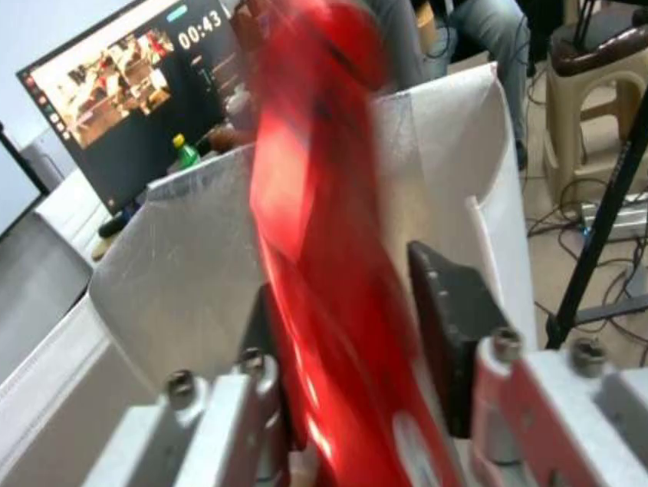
Query: What is the true 3D distance from pixel (644, 308) to pixel (452, 346) (centimeters)? Digits only.
Result: 136.5
Query: Distance between pixel (498, 391) and pixel (547, 468) please
Report lengths in centimeters. Digits only.
Result: 1.6
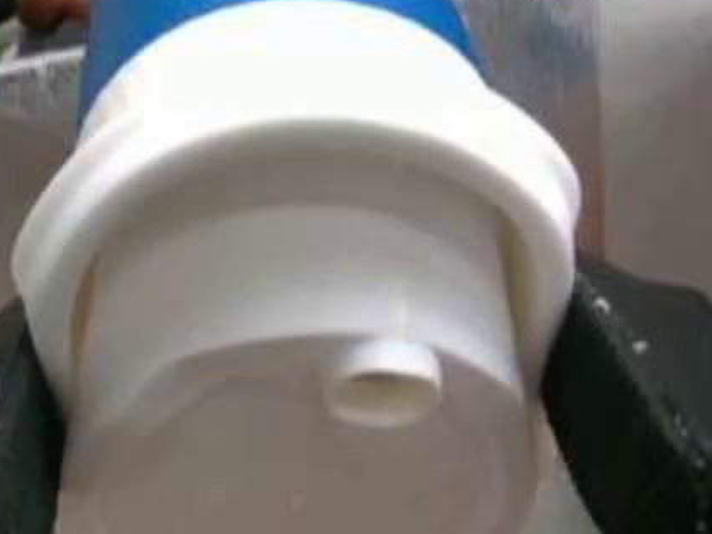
Query: What is the true 3D distance from pixel (648, 11) to the silver-lined bag @ (684, 80) (centimeters)? Digits only.
Result: 2.0
Query: Distance between pixel (702, 65) and pixel (643, 17) please
Report lengths in centimeters. Digits only.
Result: 2.1
